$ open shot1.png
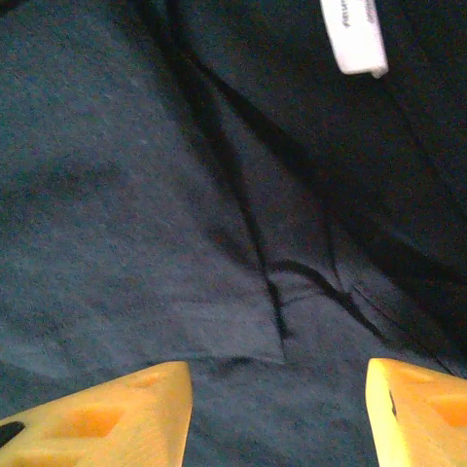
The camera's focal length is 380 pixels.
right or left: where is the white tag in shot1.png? Right.
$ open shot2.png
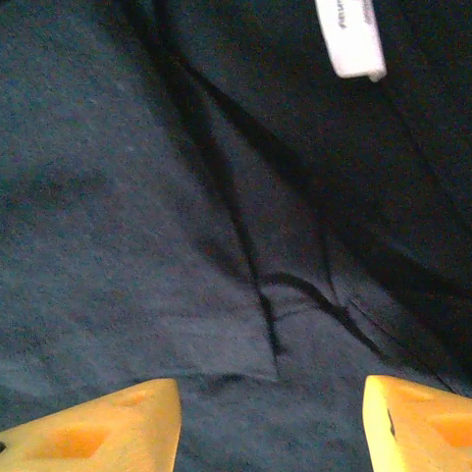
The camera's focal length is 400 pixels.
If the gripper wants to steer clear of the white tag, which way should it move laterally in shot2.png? Left.
